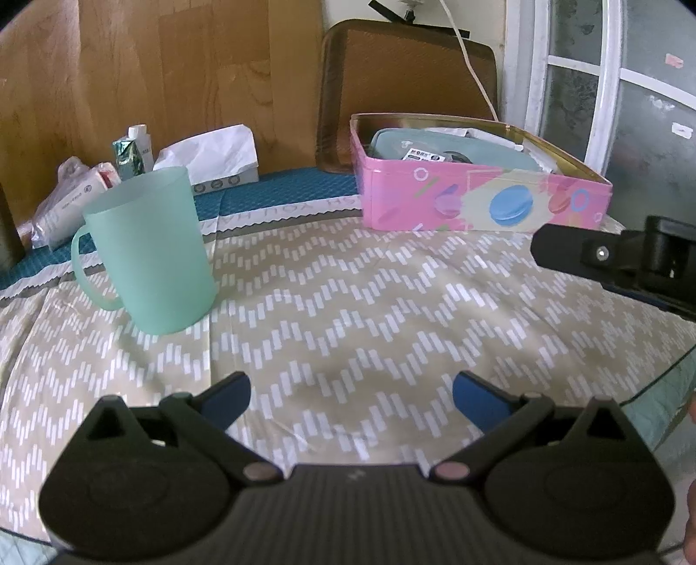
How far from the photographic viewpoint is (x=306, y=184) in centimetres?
41.2

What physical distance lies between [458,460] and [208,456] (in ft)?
0.18

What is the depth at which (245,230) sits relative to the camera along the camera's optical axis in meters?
0.31

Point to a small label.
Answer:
(424, 155)

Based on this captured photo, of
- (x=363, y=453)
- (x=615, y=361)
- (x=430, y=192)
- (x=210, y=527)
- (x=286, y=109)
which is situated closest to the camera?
(x=210, y=527)

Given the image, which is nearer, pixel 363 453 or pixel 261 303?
pixel 363 453

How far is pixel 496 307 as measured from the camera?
0.21 m

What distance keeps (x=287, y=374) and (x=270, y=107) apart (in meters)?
0.47

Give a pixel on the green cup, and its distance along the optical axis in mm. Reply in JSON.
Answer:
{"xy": [150, 252], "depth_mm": 164}

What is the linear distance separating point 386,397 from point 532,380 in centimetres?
9.1

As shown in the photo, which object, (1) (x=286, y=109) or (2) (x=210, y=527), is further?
(1) (x=286, y=109)

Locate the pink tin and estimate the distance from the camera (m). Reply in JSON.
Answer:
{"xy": [478, 204], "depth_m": 0.282}

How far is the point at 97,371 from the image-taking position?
169mm

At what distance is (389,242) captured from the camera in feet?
0.91

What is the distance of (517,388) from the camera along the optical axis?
16.8cm

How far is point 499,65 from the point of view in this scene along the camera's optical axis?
520mm

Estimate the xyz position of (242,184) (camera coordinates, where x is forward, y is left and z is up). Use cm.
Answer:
(43.2, 16.5, 16.5)

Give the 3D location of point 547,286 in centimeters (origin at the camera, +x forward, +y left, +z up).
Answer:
(23.6, -15.9, 0.8)

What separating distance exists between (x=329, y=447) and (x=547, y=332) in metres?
0.16

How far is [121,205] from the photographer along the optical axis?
0.454 ft
